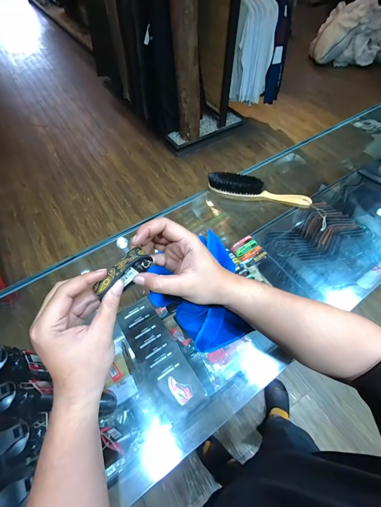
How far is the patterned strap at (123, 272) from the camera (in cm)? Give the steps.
Edge pixels: (97, 297), (147, 253)
Physical size across the view ≈ 8.6 cm
Size in the image = √((147 − 97)² + (297 − 253)²) = 67 px
Focal length ≈ 240 px
Depth = focal length × physical size ÷ size in the image = 240 × 8.6 ÷ 67 = 30.8 cm
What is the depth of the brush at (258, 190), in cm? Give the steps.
Edge pixels: (208, 182), (311, 199)
Physical size across the view ≈ 24.3 cm
Size in the image = √((311 − 208)² + (199 − 182)²) = 104 px
Depth = focal length × physical size ÷ size in the image = 240 × 24.3 ÷ 104 = 56.1 cm
